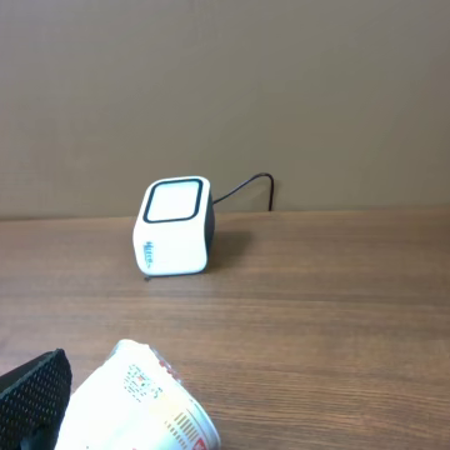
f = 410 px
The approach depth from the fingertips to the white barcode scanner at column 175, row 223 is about 37 cm.
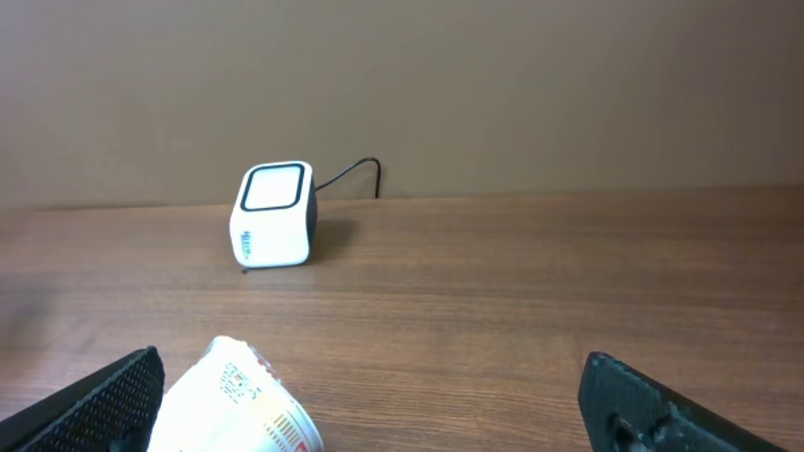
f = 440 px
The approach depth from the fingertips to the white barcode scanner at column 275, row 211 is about 37 cm.
